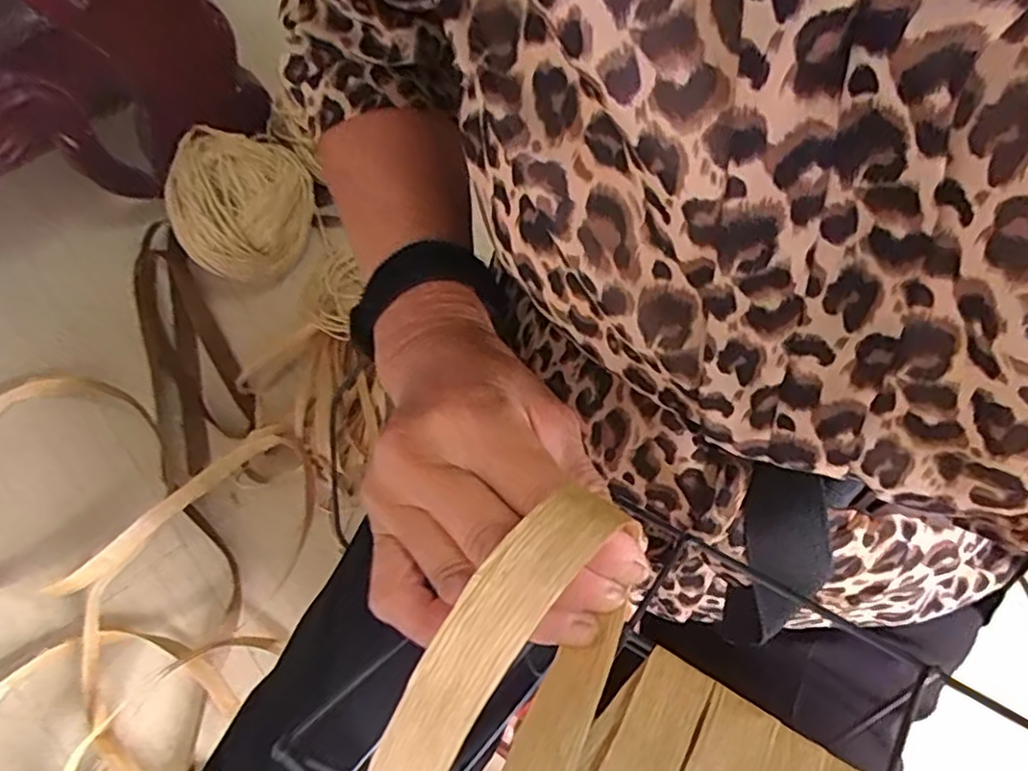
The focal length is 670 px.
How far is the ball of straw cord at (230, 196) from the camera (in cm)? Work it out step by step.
Edge pixels: (239, 134), (240, 286)
True size ≈ 19.1 cm
Size in the image = √((240 - 239)² + (286 - 134)²) = 152 px
Distance from the camera = focal length · true size / size in the image = 670 · 19.1 / 152 = 84.2 cm
